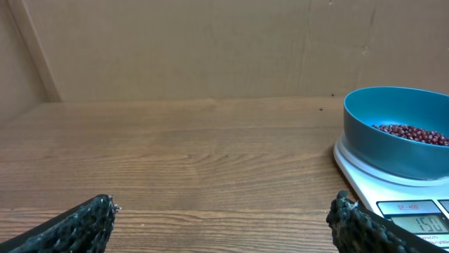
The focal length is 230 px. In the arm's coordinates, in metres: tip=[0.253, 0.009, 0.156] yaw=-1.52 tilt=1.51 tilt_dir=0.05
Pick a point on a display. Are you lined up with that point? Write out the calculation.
Display: pixel (419, 224)
Going straight down, the gripper lands: below the image
Error right in the image ≈ 0.209 m
Error up in the image ≈ 0.097 m
Image right, in the arm's axes = (cos(yaw), sin(yaw)) = (cos(-1.52), sin(-1.52)) = (0.051, -0.999)
Image up, in the arm's axes = (-sin(yaw), cos(yaw)) = (0.999, 0.051)
Move = error right · image right + error up · image up = 0.209 · (0.051, -0.999) + 0.097 · (0.999, 0.051) = (0.108, -0.204) m
New position = tip + move = (0.253, 0.009) + (0.108, -0.204) = (0.361, -0.195) m
Distance to move = √(0.108² + (-0.204)²) = 0.231 m
Lined up (within 0.02 m)? 0.231 ≥ 0.02, so no
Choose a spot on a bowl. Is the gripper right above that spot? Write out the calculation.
Bowl: pixel (379, 105)
Going straight down, the gripper lands: below the image
Error right in the image ≈ 0.252 m
Error up in the image ≈ 0.274 m
Image right, in the arm's axes = (cos(yaw), sin(yaw)) = (cos(-1.52), sin(-1.52)) = (0.051, -0.999)
Image up, in the arm's axes = (-sin(yaw), cos(yaw)) = (0.999, 0.051)
Move = error right · image right + error up · image up = 0.252 · (0.051, -0.999) + 0.274 · (0.999, 0.051) = (0.287, -0.238) m
New position = tip + move = (0.253, 0.009) + (0.287, -0.238) = (0.540, -0.229) m
Distance to move = √(0.287² + (-0.238)²) = 0.373 m
Lined up (within 0.02 m)? 0.373 ≥ 0.02, so no
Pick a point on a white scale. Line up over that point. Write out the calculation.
White scale: pixel (407, 200)
Going straight down, the gripper lands: below the image
Error right in the image ≈ 0.216 m
Error up in the image ≈ 0.125 m
Image right, in the arm's axes = (cos(yaw), sin(yaw)) = (cos(-1.52), sin(-1.52)) = (0.051, -0.999)
Image up, in the arm's axes = (-sin(yaw), cos(yaw)) = (0.999, 0.051)
Move = error right · image right + error up · image up = 0.216 · (0.051, -0.999) + 0.125 · (0.999, 0.051) = (0.136, -0.209) m
New position = tip + move = (0.253, 0.009) + (0.136, -0.209) = (0.389, -0.200) m
Distance to move = √(0.136² + (-0.209)²) = 0.249 m
Lined up before moving (within 0.02 m)? 0.249 ≥ 0.02, so no
